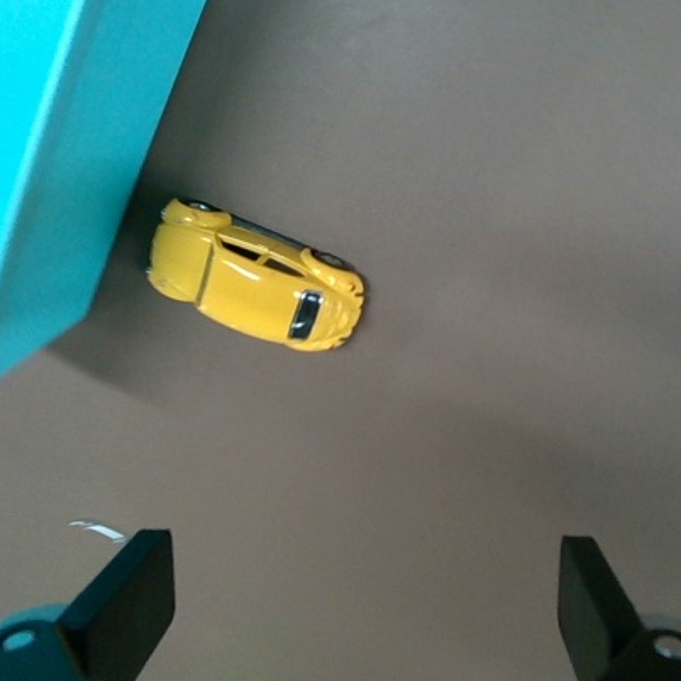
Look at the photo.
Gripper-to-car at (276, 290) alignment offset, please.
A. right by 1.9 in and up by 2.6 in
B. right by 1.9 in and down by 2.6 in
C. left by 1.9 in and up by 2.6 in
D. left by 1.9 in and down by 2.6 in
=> C.
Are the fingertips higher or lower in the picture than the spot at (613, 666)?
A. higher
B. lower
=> A.
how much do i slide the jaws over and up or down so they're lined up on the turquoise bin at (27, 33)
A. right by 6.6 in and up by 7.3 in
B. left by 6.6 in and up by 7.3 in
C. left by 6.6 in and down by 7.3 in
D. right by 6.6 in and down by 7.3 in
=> B.
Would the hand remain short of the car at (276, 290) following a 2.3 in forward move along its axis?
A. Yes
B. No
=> A.
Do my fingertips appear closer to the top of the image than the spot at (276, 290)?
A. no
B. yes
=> A.
